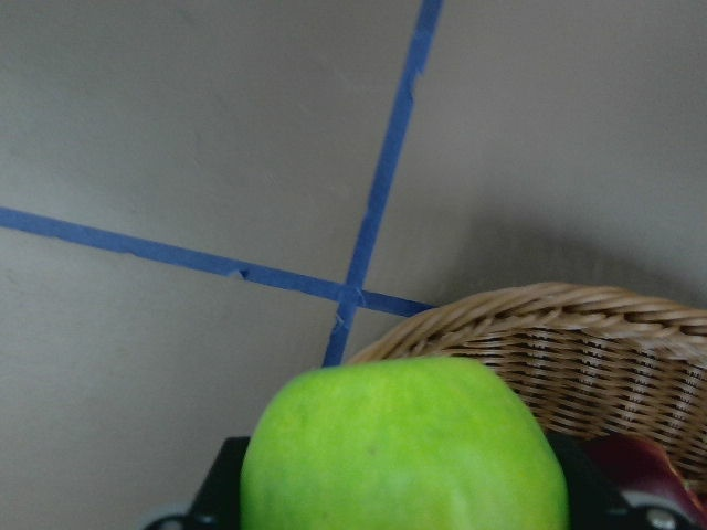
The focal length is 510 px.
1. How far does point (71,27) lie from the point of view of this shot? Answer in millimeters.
231 millimeters.
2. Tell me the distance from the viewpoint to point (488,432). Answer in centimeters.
14.4 centimeters.
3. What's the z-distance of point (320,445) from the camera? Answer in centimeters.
14.5 centimeters.
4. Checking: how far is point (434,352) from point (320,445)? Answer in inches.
3.1 inches.
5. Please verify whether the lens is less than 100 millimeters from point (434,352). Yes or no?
No.
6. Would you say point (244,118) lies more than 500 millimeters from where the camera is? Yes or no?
No.
